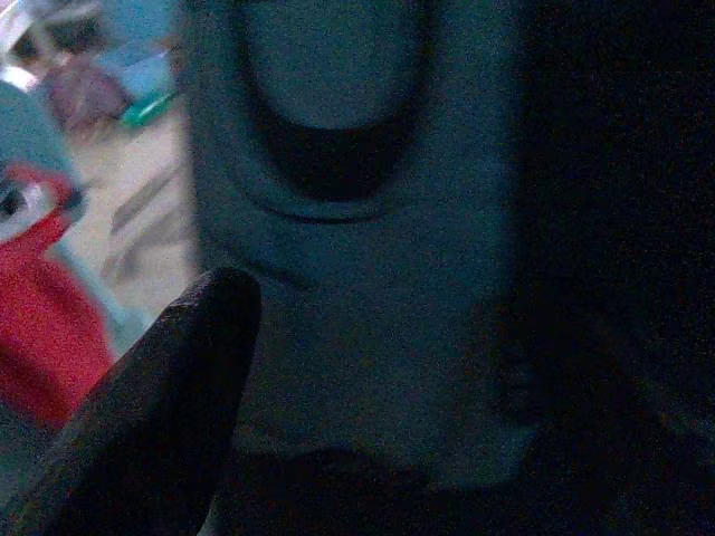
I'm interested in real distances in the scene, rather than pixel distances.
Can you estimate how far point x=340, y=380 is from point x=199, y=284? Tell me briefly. The distance is about 0.043 meters.
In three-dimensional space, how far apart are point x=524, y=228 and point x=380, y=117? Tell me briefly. I'd say 0.038 meters.
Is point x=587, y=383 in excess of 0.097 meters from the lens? No
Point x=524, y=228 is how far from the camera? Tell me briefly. Somewhere near 0.096 meters.
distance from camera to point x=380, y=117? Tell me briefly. Roughly 0.094 meters.
